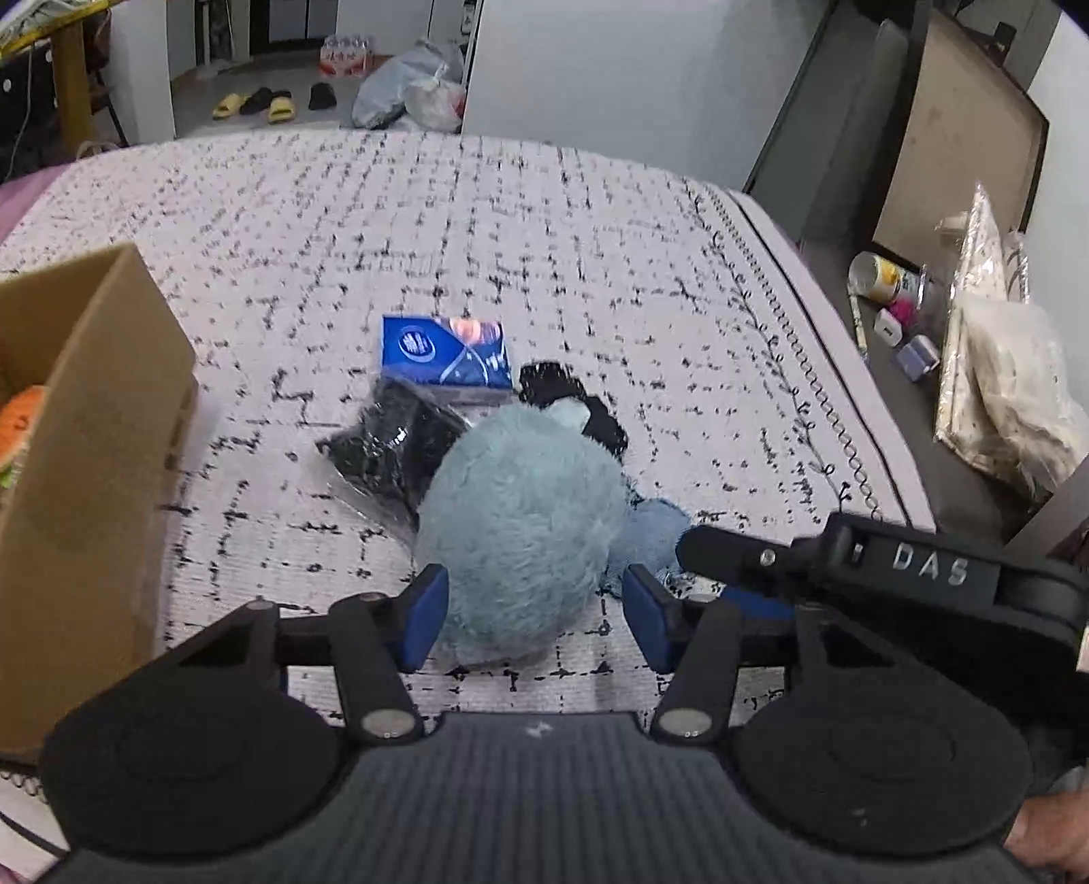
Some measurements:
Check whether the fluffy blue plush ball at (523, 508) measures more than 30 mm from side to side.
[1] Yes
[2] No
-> 1
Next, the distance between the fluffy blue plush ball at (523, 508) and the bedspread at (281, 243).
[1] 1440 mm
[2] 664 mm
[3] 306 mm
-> 3
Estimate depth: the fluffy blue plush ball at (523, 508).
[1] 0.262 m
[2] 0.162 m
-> 2
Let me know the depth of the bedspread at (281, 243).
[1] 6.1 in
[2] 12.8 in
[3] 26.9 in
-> 2
